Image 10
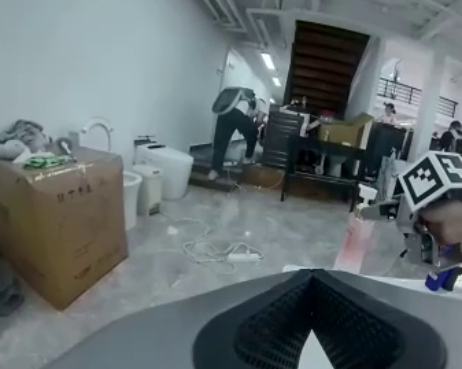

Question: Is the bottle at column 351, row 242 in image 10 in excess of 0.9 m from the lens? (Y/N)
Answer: N.

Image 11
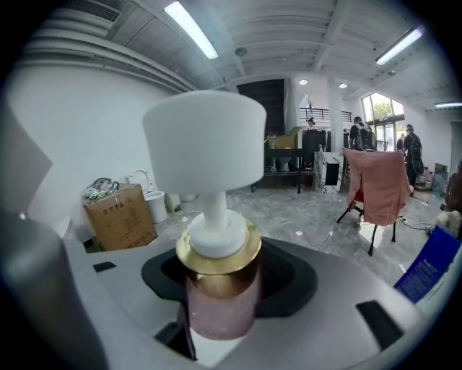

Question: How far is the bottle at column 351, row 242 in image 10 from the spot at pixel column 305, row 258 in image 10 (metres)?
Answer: 1.17 m.

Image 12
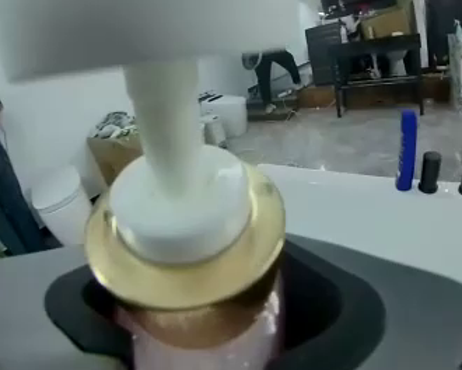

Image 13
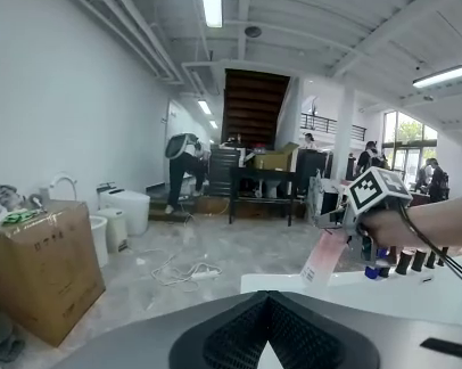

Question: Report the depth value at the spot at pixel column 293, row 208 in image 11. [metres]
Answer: 1.45 m.

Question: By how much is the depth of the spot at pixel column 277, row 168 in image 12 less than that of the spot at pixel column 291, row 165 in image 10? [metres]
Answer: 2.00 m.

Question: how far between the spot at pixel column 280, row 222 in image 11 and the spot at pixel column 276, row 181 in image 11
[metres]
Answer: 1.45 m.

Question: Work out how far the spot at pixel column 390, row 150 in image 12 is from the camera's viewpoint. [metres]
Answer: 1.49 m.

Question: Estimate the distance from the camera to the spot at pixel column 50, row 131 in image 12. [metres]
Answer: 1.46 m.

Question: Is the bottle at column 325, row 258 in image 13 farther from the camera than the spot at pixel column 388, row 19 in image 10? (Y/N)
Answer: N.

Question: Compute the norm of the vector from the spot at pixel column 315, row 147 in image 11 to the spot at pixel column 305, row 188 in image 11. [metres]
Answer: 0.97 m.

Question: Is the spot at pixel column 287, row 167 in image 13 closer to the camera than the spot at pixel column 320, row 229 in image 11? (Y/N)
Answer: N.

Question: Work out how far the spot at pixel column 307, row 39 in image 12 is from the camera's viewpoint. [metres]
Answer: 2.39 m.

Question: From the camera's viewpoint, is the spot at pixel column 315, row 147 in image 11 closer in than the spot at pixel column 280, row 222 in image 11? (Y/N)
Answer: N.

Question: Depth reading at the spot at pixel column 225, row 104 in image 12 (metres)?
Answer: 2.40 m.

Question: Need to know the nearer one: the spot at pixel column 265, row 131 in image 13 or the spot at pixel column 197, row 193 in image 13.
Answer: The spot at pixel column 197, row 193 in image 13.

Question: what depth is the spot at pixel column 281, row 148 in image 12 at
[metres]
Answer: 2.04 m.

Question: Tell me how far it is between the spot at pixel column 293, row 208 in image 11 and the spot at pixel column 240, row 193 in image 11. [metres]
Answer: 1.07 m.

